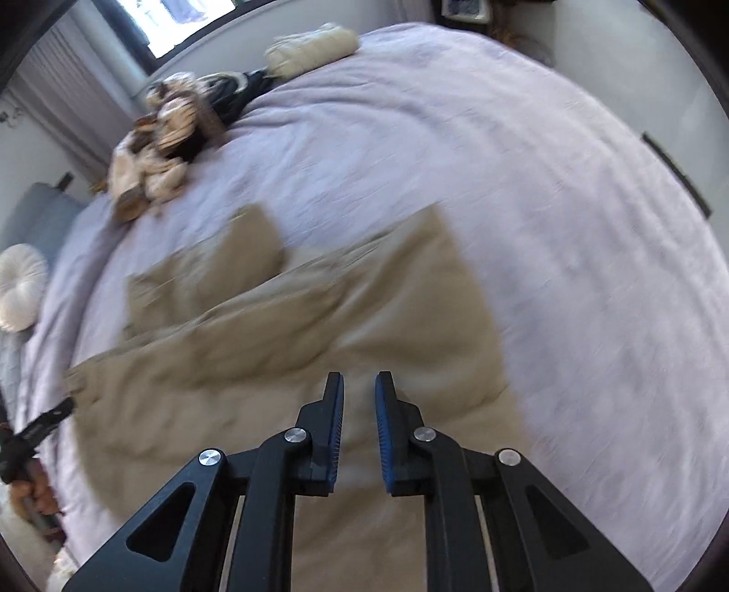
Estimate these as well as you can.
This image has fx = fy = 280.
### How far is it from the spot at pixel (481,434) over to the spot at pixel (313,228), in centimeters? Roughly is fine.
26 cm

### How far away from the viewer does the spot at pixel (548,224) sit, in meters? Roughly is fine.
0.22 m

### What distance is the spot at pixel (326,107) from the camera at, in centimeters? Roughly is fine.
43 cm

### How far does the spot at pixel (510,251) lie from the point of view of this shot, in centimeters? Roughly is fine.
22 cm

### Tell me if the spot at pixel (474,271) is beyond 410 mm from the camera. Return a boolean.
False

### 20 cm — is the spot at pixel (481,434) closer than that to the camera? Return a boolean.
True

